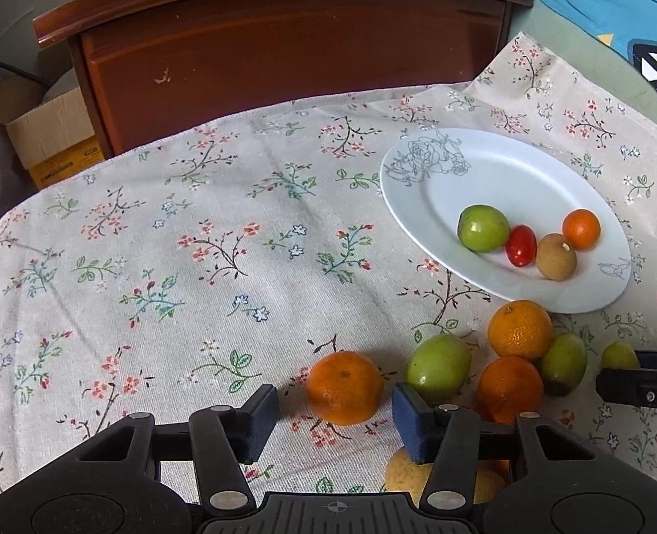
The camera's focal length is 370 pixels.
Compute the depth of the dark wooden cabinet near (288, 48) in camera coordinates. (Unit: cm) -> I'd estimate 29.2cm.
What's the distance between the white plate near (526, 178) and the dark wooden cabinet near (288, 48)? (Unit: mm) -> Best guess: 238mm.
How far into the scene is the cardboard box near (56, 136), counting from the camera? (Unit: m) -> About 0.341m from the camera.
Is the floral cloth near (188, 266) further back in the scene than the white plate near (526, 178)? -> nope
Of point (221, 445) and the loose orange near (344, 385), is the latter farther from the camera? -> yep
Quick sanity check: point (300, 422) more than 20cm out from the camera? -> nope
